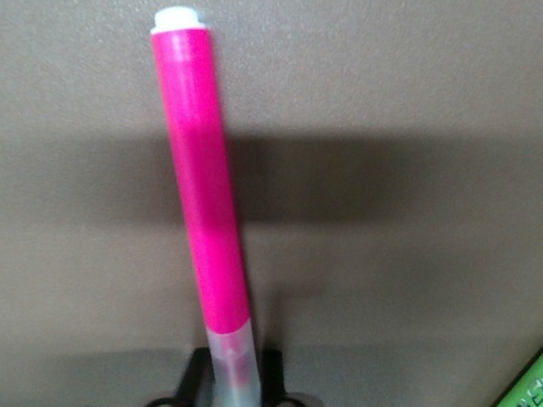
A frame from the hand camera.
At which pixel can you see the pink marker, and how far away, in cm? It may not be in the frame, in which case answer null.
202,178, 13 cm
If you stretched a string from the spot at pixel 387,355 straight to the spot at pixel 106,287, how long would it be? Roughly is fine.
10 cm
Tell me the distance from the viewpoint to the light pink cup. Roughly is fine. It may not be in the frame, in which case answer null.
null
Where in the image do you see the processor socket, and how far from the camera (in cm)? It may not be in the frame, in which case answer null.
null
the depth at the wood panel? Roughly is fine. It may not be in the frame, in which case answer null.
null
